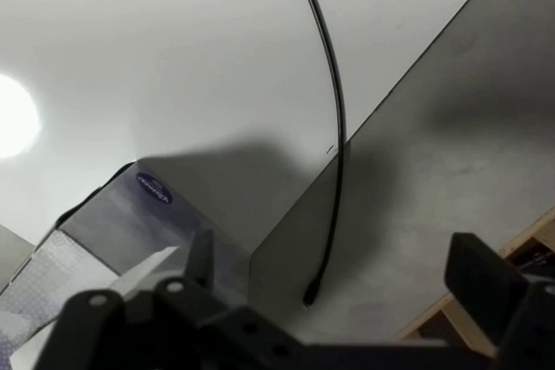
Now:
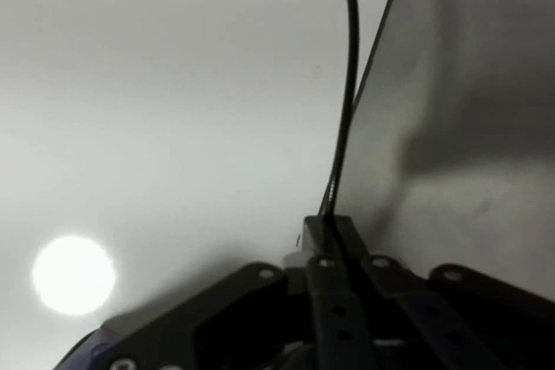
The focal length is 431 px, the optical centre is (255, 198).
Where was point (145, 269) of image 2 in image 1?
[196, 128]
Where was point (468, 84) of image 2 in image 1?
[498, 78]
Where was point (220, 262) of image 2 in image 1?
[260, 144]
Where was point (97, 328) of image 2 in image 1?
[134, 160]
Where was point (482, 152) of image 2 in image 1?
[483, 131]
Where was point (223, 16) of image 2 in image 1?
out of view
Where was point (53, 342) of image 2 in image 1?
[91, 161]
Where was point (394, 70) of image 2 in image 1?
[454, 46]
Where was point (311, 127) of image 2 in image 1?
[375, 64]
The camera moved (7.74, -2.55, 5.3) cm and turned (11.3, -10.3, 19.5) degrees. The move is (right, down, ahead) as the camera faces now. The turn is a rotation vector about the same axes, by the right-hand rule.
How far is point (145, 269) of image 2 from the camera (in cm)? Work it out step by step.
Same point in image 1: (196, 128)
Lens distortion: small
Corrected for the turn = (196, 128) rotated by (-11.3, 10.3, -19.5) degrees = (268, 223)
Parallax in x = 268 - 145 = 123 px
Pixels from centre = 268 - 255 = 13 px
Depth = (focal length * move right - pixels from centre * move ahead) / parallax = (431 * 7.74 - 13 * 5.3) / 123 = (3335.94 - 68.9) / 123 = 3267.04 / 123 = 26.6 cm
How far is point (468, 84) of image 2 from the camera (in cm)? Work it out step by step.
Same point in image 1: (498, 78)
Lens distortion: small
Corrected for the turn = (498, 78) rotated by (-11.3, 10.3, -19.5) degrees = (548, 65)
Parallax in x = 548 - 468 = 80 px
Pixels from centre = 548 - 255 = 293 px
Depth = (focal length * move right - pixels from centre * move ahead) / parallax = (431 * 7.74 - 293 * 5.3) / 80 = (3335.94 - 1552.9) / 80 = 1783.04 / 80 = 22.3 cm
